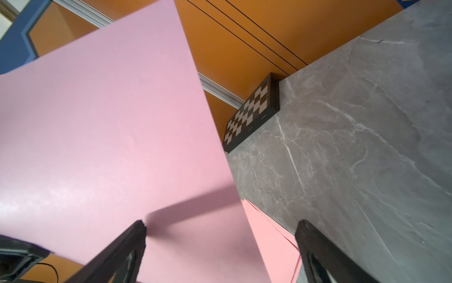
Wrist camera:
* **TCP correction for the pink paper located at (112, 154):** 0.063 meters left and 0.040 meters up.
* **fingertip approach distance the pink paper located at (112, 154):** 0.013 meters.
